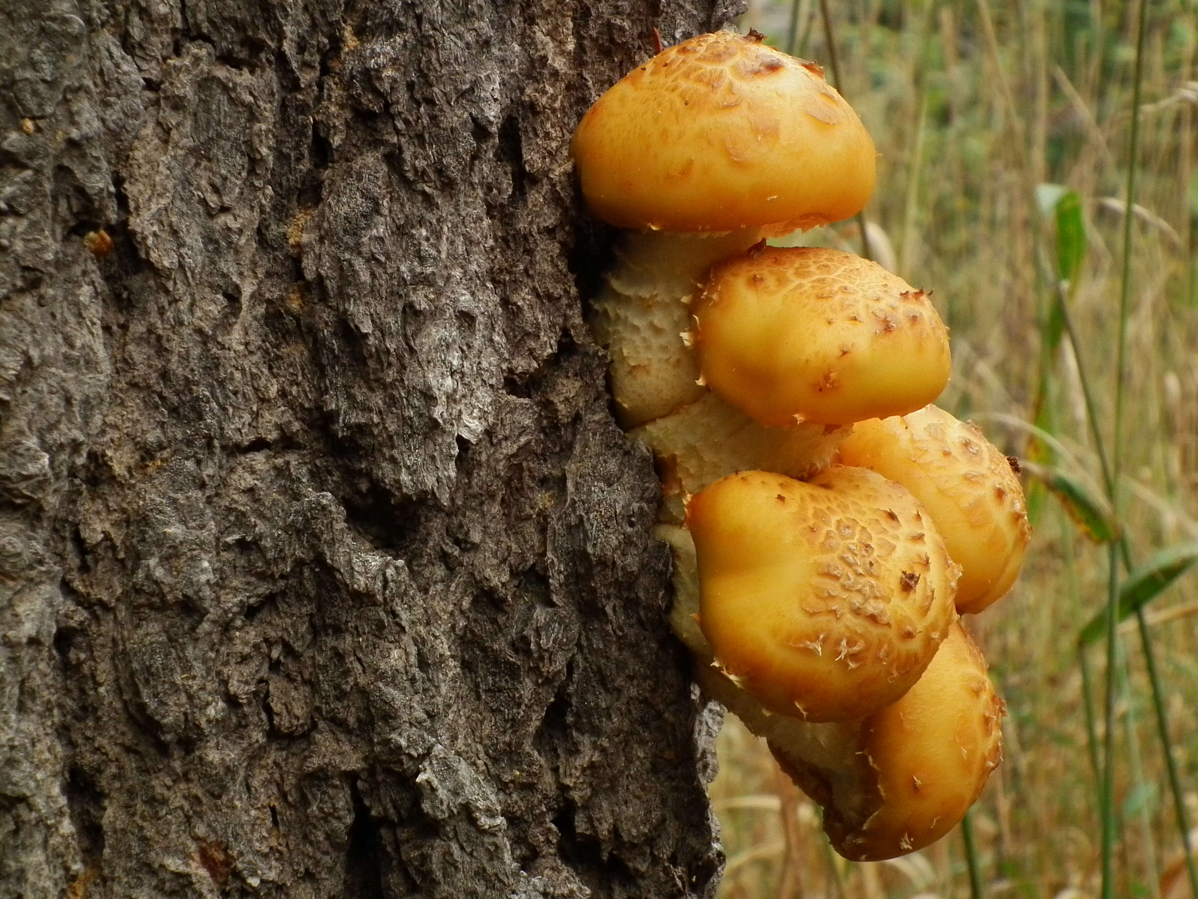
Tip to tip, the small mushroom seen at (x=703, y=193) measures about 9cm.
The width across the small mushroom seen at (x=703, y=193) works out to 6cm.
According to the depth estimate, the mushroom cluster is 39cm from the camera.
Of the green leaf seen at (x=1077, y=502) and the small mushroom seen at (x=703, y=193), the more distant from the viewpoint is the green leaf.
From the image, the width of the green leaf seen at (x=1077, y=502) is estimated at 1cm.
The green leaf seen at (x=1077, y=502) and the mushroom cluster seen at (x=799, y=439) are 14cm apart.
